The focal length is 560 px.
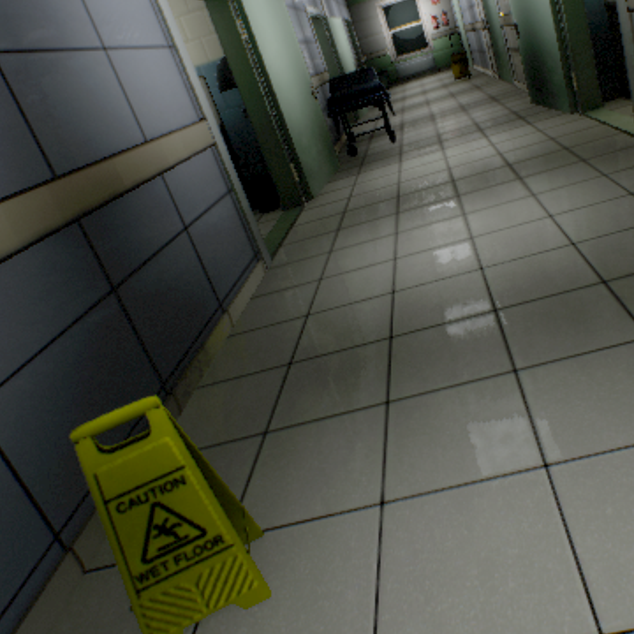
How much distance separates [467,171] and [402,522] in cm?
381

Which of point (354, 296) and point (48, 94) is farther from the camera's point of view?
point (354, 296)

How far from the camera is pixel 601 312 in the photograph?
2.17m

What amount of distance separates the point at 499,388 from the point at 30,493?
5.01ft

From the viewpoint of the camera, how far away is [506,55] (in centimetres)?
864

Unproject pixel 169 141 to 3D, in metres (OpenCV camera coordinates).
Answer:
(-0.79, -0.98, 3.15)

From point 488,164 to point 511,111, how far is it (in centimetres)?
249

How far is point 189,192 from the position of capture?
11.0 ft

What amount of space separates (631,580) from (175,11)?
6.08m

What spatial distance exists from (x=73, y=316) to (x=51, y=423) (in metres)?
0.40

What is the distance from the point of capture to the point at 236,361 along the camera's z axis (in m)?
3.03

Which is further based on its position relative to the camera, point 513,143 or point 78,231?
point 513,143

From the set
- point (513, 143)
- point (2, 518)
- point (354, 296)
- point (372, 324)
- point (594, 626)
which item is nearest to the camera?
point (594, 626)

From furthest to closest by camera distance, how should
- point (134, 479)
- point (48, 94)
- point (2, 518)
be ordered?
point (48, 94)
point (2, 518)
point (134, 479)

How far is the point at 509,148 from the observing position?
16.5 ft

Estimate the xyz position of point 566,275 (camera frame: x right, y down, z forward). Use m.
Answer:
(1.19, -0.20, 2.54)

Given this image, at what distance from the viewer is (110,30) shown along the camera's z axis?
292 cm

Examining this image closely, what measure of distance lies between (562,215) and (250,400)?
208cm

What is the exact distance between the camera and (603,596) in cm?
126

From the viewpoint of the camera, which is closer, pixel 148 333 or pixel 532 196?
pixel 148 333

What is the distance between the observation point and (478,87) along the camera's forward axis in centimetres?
1006

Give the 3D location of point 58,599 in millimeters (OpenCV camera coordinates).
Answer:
(-735, 812, 1933)

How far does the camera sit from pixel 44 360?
2087 mm
